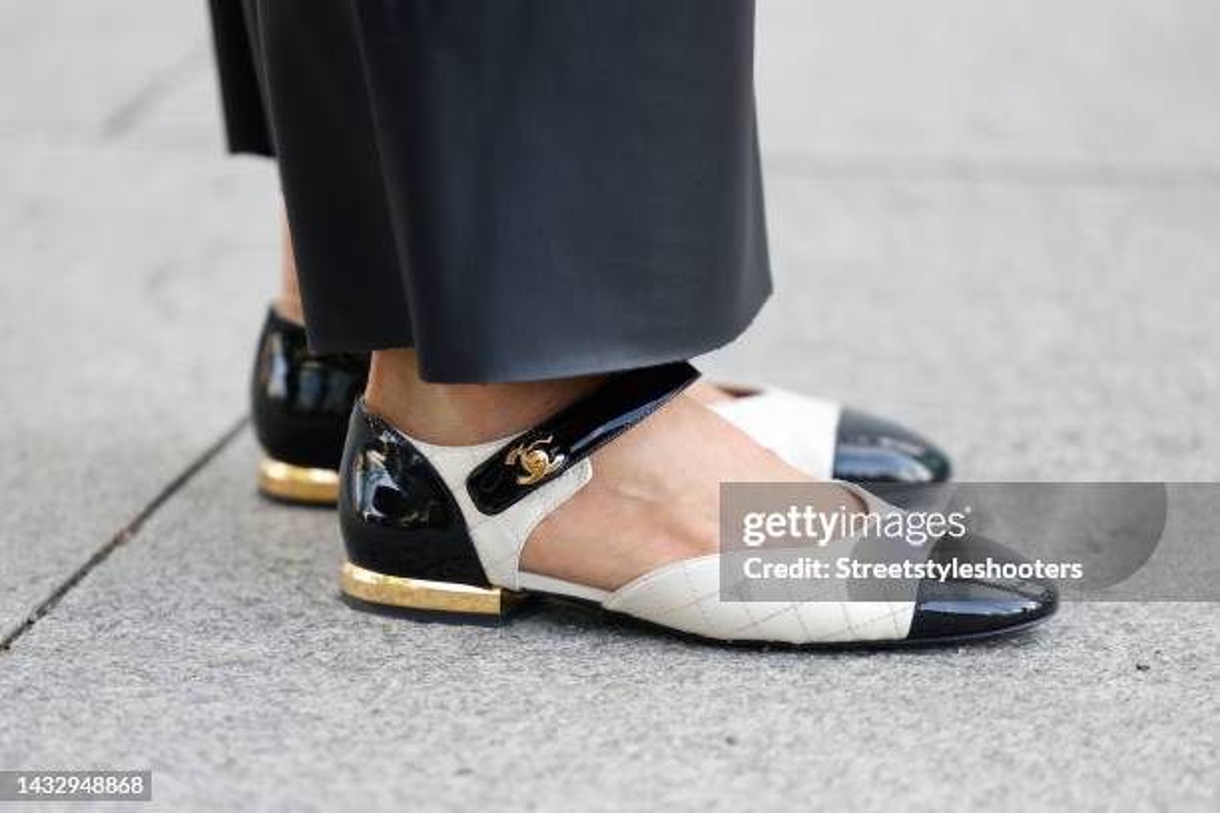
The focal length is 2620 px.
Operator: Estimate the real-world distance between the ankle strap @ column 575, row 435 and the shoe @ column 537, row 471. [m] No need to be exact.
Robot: 0.02 meters
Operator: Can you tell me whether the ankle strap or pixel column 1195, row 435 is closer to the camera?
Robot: the ankle strap
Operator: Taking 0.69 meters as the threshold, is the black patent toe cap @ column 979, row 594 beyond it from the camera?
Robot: yes
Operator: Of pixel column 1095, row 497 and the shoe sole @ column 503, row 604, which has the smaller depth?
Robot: the shoe sole @ column 503, row 604
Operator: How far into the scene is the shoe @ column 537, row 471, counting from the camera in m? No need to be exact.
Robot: 0.92 meters
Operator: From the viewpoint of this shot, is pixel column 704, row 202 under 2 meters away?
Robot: yes
